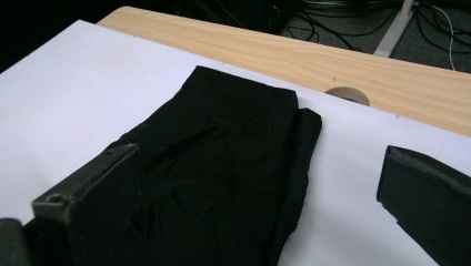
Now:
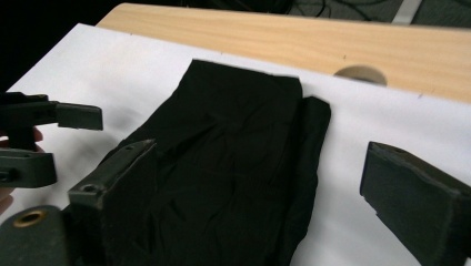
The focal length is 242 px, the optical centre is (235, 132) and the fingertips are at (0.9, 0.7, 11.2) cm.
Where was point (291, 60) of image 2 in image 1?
[287, 76]
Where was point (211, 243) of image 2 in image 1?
[209, 232]
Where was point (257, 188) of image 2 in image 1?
[255, 184]
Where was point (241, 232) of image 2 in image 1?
[238, 222]
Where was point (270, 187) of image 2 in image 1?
[267, 184]
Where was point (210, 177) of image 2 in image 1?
[211, 173]
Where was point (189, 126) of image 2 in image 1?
[191, 126]
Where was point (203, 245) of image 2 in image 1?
[201, 234]
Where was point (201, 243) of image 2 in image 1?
[199, 232]
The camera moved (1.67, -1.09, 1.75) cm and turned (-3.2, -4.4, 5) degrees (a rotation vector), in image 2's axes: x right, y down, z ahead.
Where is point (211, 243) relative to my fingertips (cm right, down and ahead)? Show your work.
In image 1: (209, 232)
Lens distortion: small
Corrected for the turn = (209, 232) rotated by (3.2, 4.4, -5) degrees = (236, 217)
Shift in y = 217 − 243 = -26 px
Pixels from centre = 217 − 132 = 85 px
Depth = (focal length × move down − pixels from centre × move ahead) ÷ shift = (242 × (-1.09) − 85 × 1.75) ÷ (-26) = (-263.78 − 148.75) ÷ (-26) = -412.53 ÷ (-26) = 15.9 cm
Right of the camera = (x − centre x) × depth ÷ focal length = (211 − 235) × 15.9 ÷ 242 = -1.6 cm
Down from the camera = (y − centre y) × depth ÷ focal length = (243 − 132) × 15.9 ÷ 242 = 7.3 cm
From the fingertips = (right, down, depth) − fingertips = (-1.6, 7.3, 15.9) − (0.9, 0.7, 11.2) = (-2.5, 6.6, 4.7) cm
Between the fingers? no
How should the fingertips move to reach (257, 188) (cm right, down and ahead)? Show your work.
In image 1: (255, 184)
Lens distortion: small
Corrected for the turn = (255, 184) rotated by (3.2, 4.4, -5) degrees = (277, 168)
Shift in x = 277 − 257 = 20 px
Pixels from centre = 277 − 235 = 42 px
Depth = (focal length × move right − pixels from centre × move ahead) ÷ shift = (242 × 1.67 − 42 × 1.75) ÷ 20 = (404.14 − 73.5) ÷ 20 = 330.64 ÷ 20 = 16.5 cm
Right of the camera = (x − centre x) × depth ÷ focal length = (257 − 235) × 16.5 ÷ 242 = 1.5 cm
Down from the camera = (y − centre y) × depth ÷ focal length = (188 − 132) × 16.5 ÷ 242 = 3.8 cm
From the fingertips = (right, down, depth) − fingertips = (1.5, 3.8, 16.5) − (0.9, 0.7, 11.2) = (0.6, 3.1, 5.3) cm
Between the fingers? no
